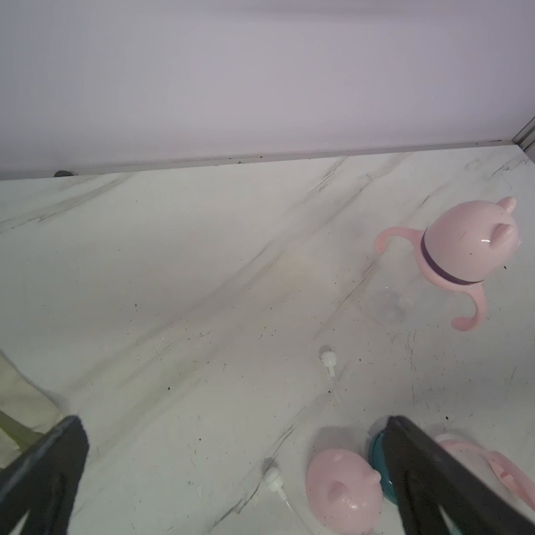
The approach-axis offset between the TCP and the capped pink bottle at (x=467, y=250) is 18.5 cm.
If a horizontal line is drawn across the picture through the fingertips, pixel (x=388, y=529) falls below it.
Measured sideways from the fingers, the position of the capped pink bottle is 20.6 cm right.
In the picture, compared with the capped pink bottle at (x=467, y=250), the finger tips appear lower.
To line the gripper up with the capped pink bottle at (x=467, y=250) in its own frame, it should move 20.6 cm right and 2.5 cm down.
